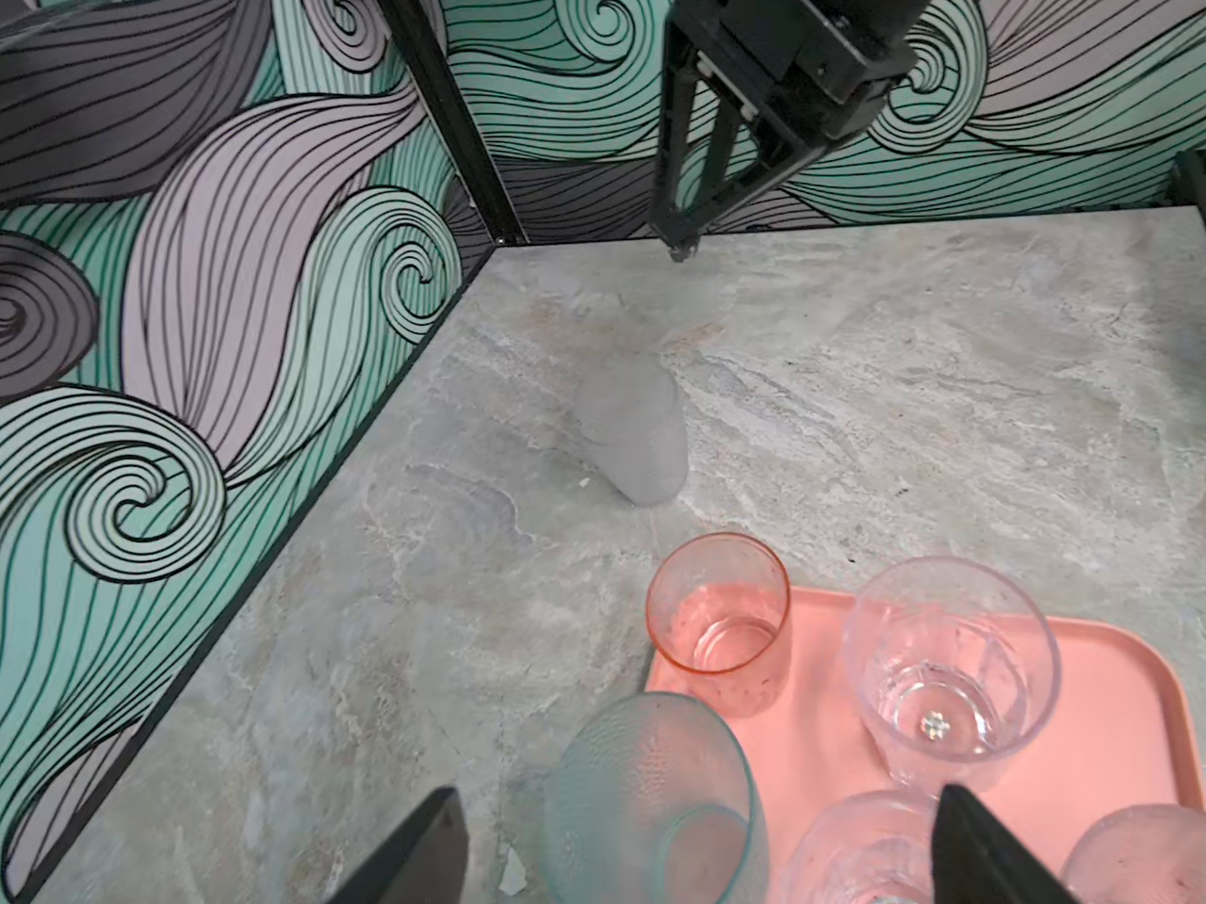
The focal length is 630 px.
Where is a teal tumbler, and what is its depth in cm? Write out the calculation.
Position in the image: (656, 858)
Edge pixels: (545, 814), (765, 831)
Span in pixels = √((765 - 545)² + (831 - 814)²) = 221 px
True span ≈ 8.3 cm
Depth = focal length · true span / span in pixels = 630 · 8.3 / 221 = 23.7 cm
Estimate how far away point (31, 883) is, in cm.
41.9
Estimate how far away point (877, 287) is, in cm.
56.8
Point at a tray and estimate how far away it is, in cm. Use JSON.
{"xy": [1120, 720], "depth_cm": 31.7}
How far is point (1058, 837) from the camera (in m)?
0.29
